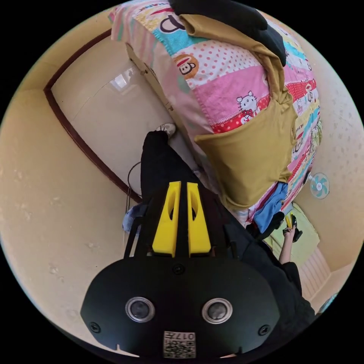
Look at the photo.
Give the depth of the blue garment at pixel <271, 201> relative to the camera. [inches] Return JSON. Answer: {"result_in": 22.5}
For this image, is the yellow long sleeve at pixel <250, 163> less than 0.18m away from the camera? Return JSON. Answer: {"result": false}
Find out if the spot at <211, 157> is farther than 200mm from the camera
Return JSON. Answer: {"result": true}
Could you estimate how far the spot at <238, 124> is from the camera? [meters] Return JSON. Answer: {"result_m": 0.256}
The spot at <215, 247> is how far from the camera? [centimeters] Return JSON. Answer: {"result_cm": 6.2}
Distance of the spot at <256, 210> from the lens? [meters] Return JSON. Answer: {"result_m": 0.595}
